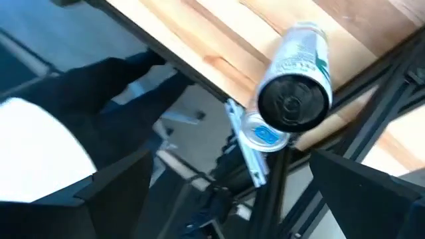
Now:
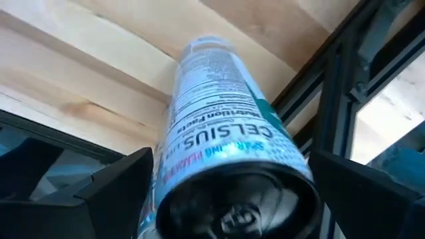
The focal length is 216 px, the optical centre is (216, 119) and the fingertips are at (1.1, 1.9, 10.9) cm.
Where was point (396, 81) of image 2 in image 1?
out of view
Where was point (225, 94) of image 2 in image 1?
[301, 52]
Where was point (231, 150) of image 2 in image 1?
[294, 70]
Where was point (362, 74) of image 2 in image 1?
[423, 64]
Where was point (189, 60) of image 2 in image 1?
[290, 35]
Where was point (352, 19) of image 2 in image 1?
out of view
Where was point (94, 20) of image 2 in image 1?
[238, 6]
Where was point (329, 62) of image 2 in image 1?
[402, 53]
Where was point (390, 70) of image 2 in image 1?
out of view
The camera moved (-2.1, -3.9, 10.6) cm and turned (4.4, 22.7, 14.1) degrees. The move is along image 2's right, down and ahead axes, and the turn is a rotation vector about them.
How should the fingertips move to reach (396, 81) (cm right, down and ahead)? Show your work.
Same point in image 1: out of view, so can't triangulate
Depth ≈ 23.3 cm
Right of the camera ≈ 19.6 cm
Down from the camera ≈ -4.2 cm
From the fingertips = (right, down, depth) − fingertips = (19.6, -4.2, 23.3) − (1.1, 1.9, 10.9) = (18.5, -6.1, 12.4) cm
Between the fingers? no
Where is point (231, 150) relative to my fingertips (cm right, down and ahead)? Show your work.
Same point in image 1: (294, 70)
Lens distortion: small
With the camera's turn undone = (294, 70) rotated by (-4.4, -22.7, -14.1) degrees = (194, 83)
Parallax in y = 83 − 150 = -67 px
Pixels from centre = 83 − 119 = -36 px
Depth = (focal length × move down − pixels from centre × move ahead) / parallax = (216 × (-3.9) − (-36) × 10.6) / (-67) = (-842.4 − (-381.6)) / (-67) = -460.8 / (-67) = 6.9 cm
Right of the camera = (x − centre x) × depth / focal length = (231 − 216) × 6.9 / 216 = 0.5 cm
Down from the camera = (y − centre y) × depth / focal length = (150 − 119) × 6.9 / 216 = 1.0 cm
From the fingertips = (right, down, depth) − fingertips = (0.5, 1.0, 6.9) − (1.1, 1.9, 10.9) = (-0.6, -0.9, -4.0) cm
Between the fingers? no
